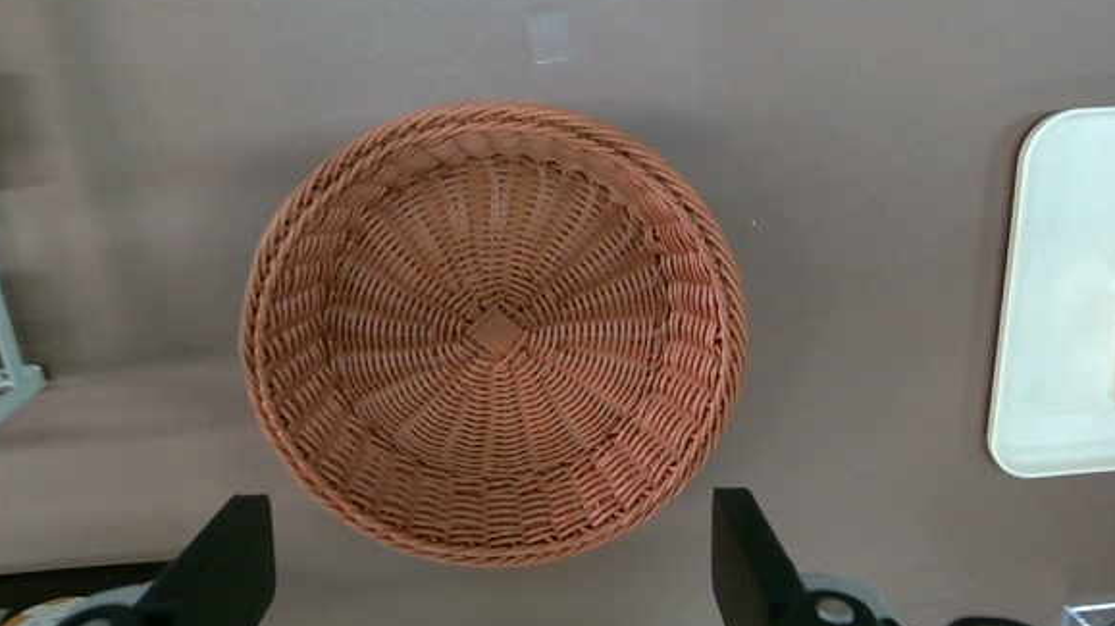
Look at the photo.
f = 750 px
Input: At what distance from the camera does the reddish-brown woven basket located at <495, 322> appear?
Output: 47.6 cm
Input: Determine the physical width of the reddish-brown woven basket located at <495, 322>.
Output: 29.1 cm
